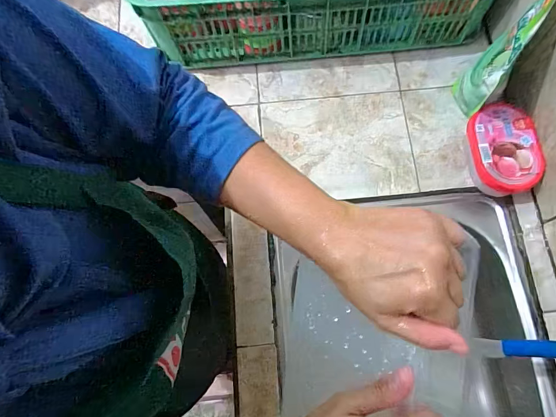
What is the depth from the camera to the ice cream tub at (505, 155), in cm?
55.8
